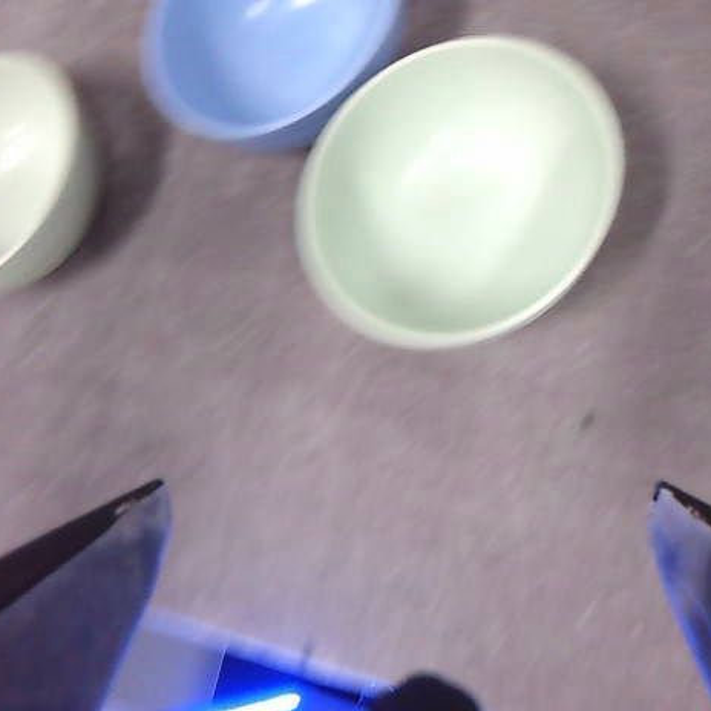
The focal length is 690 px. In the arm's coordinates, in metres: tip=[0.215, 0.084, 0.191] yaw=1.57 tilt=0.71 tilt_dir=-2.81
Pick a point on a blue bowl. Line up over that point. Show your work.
Blue bowl: at (271, 63)
Spot straight below the gripper: (523, 542)
Error right in the image ≈ -0.131 m
Error up in the image ≈ 0.267 m
Image right, in the arm's axes = (cos(yaw), sin(yaw)) = (cos(1.57), sin(1.57)) = (0.001, 1.000)
Image up, in the arm's axes = (-sin(yaw), cos(yaw)) = (-1.000, 0.001)
Move = error right × image right + error up × image up = -0.131 × (0.001, 1.000) + 0.267 × (-1.000, 0.001) = (-0.267, -0.131) m
Goal = tip + move = (0.215, 0.084) + (-0.267, -0.131) = (-0.052, -0.047) m
Length of the move = √((-0.267)² + (-0.131)²) = 0.297 m
Lined up before moving (within 0.02 m)? 0.297 ≥ 0.02, so no
